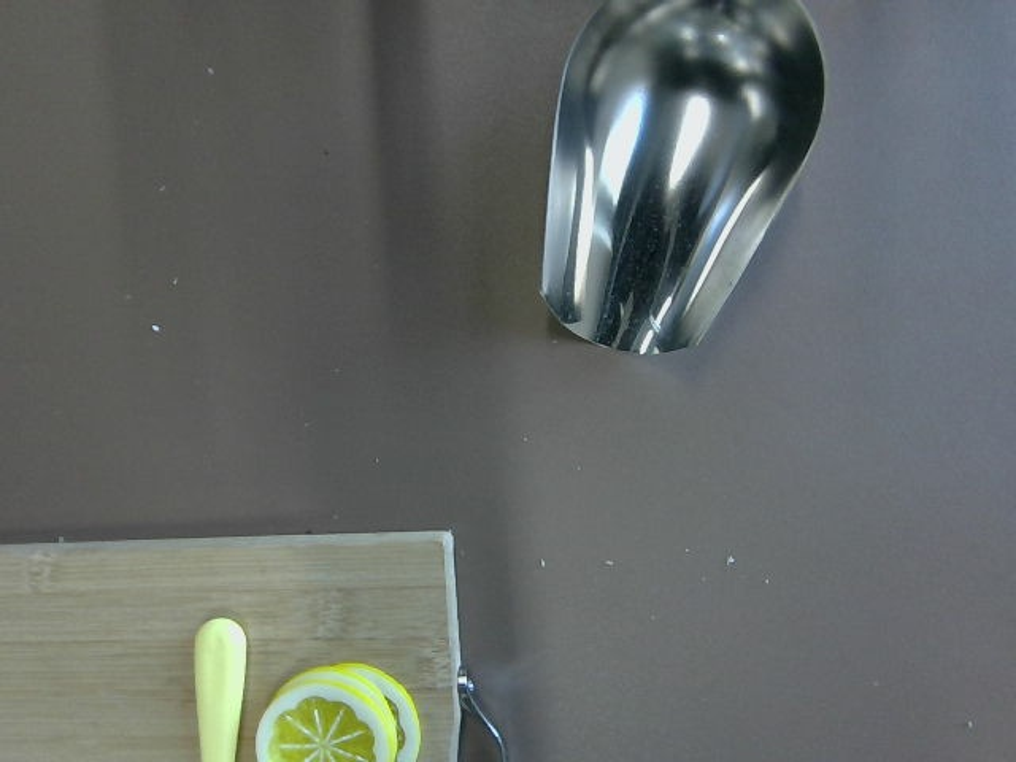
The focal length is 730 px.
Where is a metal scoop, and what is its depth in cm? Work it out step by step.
Location: (685, 175)
Edge pixels: (551, 161), (793, 183)
Size in the image = sqrt((793 - 551)^2 + (183 - 161)^2) = 243 px
True size ≈ 9.2 cm
Distance from the camera = focal length * true size / size in the image = 730 * 9.2 / 243 = 27.6 cm
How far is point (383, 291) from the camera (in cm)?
32.8
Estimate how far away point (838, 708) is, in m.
0.317
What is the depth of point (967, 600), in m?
0.311
